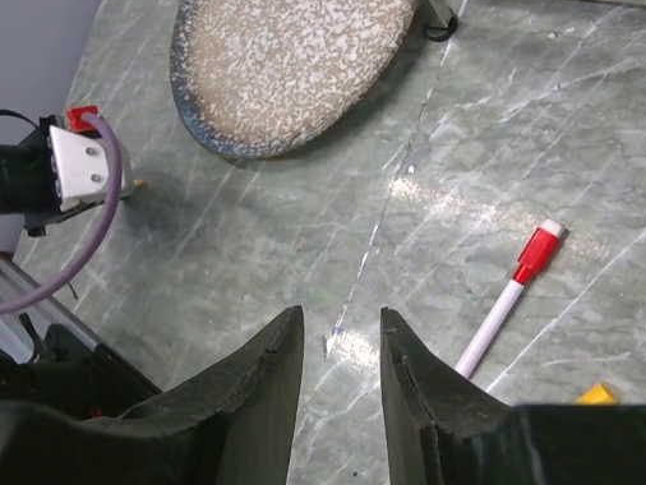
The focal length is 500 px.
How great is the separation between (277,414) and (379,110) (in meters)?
0.308

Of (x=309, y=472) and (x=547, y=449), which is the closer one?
(x=547, y=449)

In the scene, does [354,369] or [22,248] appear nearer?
[354,369]

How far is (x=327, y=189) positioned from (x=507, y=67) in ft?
0.505

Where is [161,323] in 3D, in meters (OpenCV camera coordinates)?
(-0.151, 0.076, 0.478)

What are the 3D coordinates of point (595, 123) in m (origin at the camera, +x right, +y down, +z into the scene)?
(0.159, -0.070, 0.284)

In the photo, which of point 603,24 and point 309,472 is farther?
point 309,472

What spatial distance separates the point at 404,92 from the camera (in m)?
0.365

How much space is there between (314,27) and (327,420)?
1.016ft

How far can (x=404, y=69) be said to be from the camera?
36.8 cm

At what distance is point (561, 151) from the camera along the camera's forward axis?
0.958 ft

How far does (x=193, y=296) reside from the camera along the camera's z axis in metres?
0.459

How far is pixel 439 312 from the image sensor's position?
1.046 feet

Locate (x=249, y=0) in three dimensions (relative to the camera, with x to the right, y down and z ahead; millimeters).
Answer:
(-67, -222, 471)

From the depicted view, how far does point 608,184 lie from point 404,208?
0.129 metres

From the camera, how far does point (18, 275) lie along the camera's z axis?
65.4 cm

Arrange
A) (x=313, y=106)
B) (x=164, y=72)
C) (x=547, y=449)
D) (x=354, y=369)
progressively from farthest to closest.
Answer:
1. (x=164, y=72)
2. (x=313, y=106)
3. (x=354, y=369)
4. (x=547, y=449)

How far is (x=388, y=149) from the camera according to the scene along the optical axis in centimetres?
36.4

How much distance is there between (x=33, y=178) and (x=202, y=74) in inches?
6.92

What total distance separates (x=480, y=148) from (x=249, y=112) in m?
0.212

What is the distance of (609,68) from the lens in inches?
11.19

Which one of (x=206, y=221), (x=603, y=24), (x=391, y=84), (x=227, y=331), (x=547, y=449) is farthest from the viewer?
(x=206, y=221)

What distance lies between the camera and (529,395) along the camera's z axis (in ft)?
0.911
